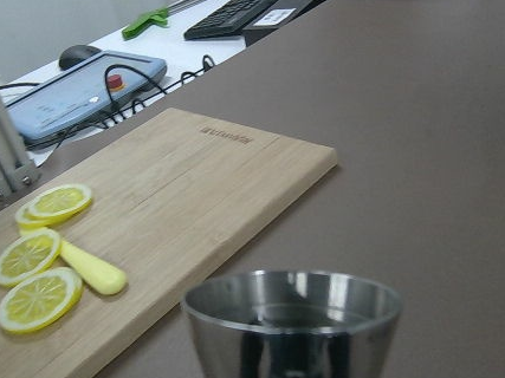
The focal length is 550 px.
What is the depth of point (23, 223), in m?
0.49
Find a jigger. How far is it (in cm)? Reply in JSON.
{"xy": [293, 344], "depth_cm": 9.9}
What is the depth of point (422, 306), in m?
0.35
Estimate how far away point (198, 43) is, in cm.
120.3
